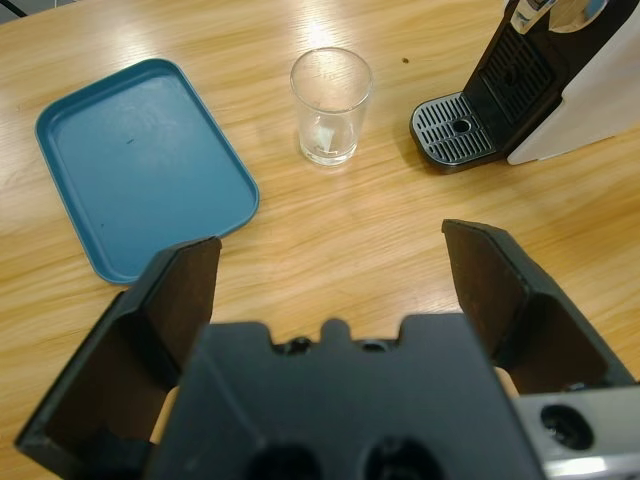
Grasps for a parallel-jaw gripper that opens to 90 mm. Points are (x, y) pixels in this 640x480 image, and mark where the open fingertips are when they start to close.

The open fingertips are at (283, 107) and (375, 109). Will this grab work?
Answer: Yes

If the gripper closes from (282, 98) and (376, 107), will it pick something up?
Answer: Yes

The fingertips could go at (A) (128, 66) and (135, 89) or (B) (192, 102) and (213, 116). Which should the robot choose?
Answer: A

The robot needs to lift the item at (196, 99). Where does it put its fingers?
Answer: [[189, 114], [216, 104]]

